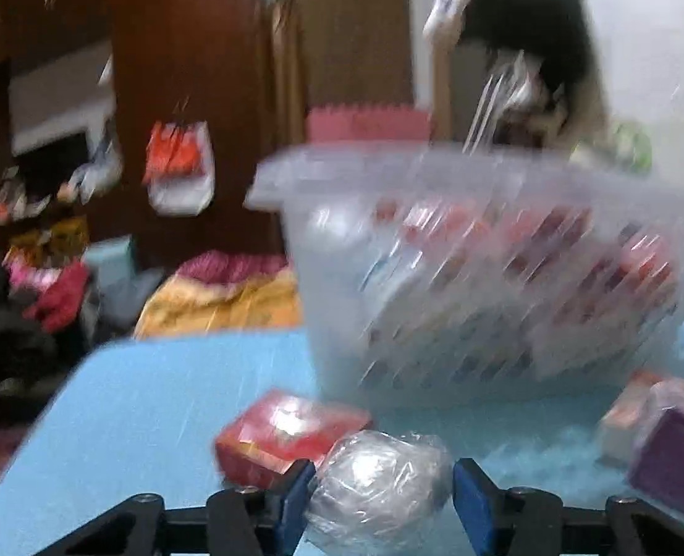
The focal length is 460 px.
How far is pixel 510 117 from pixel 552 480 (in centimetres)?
164.5

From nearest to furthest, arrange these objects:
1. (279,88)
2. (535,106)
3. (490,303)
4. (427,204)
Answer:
1. (427,204)
2. (490,303)
3. (535,106)
4. (279,88)

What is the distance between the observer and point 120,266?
220.8 cm

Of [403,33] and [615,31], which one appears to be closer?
[615,31]

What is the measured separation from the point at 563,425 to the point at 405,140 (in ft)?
8.453

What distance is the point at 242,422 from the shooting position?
0.183 meters

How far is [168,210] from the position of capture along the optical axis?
2.238 meters

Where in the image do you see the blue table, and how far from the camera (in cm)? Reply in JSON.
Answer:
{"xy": [135, 396], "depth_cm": 26.1}

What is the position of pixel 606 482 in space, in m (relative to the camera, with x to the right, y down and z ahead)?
(0.122, 0.090, 0.171)

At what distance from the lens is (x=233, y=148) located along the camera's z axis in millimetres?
2202

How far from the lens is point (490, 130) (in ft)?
5.548

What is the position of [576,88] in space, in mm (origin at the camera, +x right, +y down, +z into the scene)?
(681, -612, 1191)

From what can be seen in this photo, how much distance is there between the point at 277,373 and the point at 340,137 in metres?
2.469

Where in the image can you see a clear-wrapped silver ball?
(379,492)

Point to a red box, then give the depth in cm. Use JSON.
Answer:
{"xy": [283, 436], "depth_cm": 17.3}

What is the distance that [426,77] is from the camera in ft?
8.590

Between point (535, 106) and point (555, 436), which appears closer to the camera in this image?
point (555, 436)

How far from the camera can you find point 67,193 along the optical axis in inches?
88.89

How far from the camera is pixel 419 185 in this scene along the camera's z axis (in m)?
0.185

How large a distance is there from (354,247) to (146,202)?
2.328 meters
